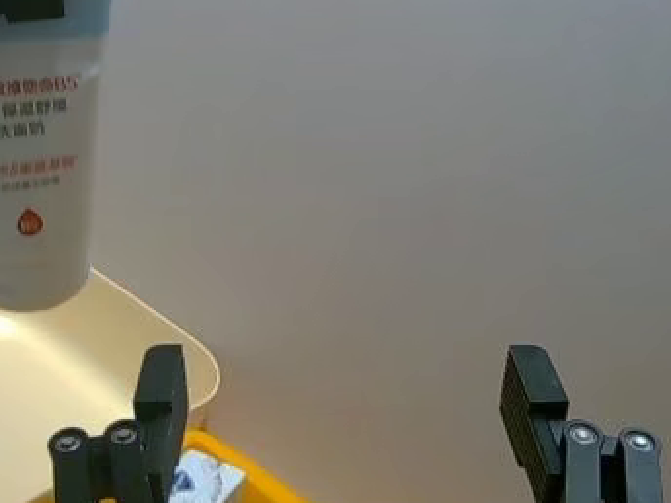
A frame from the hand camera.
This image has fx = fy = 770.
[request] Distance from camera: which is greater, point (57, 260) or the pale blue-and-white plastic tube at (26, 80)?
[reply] Point (57, 260).
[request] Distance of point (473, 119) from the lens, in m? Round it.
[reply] 0.43 metres.
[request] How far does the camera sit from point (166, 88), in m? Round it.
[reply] 0.53 metres.
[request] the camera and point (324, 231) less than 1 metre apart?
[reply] Yes.
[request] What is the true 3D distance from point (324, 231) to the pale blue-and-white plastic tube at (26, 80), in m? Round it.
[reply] 0.27 metres.
